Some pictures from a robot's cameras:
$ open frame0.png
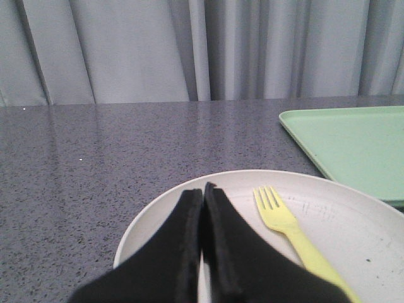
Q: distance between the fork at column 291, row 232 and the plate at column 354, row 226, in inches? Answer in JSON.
{"value_in": 1.9}

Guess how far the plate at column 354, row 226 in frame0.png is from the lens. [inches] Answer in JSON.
{"value_in": 9.6}

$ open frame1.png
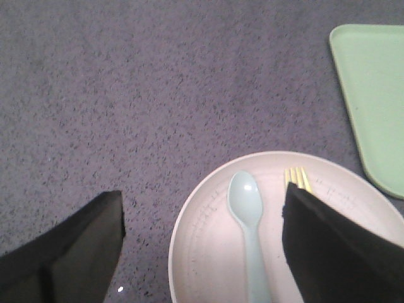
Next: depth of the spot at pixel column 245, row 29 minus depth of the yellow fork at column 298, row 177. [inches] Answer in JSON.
{"value_in": 5.9}

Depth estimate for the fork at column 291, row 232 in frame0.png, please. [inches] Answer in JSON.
{"value_in": 9.5}

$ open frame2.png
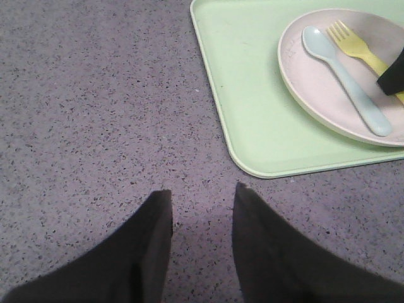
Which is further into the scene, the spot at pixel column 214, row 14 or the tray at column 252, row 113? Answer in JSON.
{"value": "spot at pixel column 214, row 14"}

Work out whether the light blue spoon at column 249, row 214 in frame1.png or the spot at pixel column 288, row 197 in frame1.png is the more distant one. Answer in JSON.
{"value": "light blue spoon at column 249, row 214 in frame1.png"}

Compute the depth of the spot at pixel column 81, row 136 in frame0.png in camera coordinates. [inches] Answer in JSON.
{"value_in": 18.4}

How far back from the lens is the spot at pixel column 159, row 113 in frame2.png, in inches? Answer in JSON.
{"value_in": 12.3}

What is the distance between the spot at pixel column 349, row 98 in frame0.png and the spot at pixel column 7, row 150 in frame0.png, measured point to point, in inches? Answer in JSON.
{"value_in": 23.8}

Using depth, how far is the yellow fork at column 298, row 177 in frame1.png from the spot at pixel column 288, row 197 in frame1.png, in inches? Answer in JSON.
{"value_in": 8.0}

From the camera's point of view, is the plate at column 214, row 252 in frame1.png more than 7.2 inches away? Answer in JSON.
{"value": true}

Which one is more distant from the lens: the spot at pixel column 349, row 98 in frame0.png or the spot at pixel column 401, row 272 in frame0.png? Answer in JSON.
{"value": "spot at pixel column 349, row 98 in frame0.png"}

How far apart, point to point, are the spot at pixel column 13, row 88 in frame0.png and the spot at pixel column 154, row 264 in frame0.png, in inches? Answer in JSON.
{"value_in": 26.4}

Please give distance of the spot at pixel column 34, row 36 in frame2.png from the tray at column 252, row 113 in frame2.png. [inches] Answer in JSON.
{"value_in": 10.3}

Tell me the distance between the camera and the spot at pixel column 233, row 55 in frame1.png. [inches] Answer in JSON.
{"value_in": 16.6}

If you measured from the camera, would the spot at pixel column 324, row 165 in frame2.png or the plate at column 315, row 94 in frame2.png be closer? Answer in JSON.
{"value": "spot at pixel column 324, row 165 in frame2.png"}

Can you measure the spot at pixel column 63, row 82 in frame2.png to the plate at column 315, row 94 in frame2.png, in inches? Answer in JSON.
{"value_in": 10.6}

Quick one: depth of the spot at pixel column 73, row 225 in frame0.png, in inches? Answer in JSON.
{"value_in": 10.4}

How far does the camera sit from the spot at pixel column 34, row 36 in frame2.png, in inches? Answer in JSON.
{"value_in": 13.9}

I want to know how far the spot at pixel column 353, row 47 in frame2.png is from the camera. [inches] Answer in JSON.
{"value_in": 15.1}

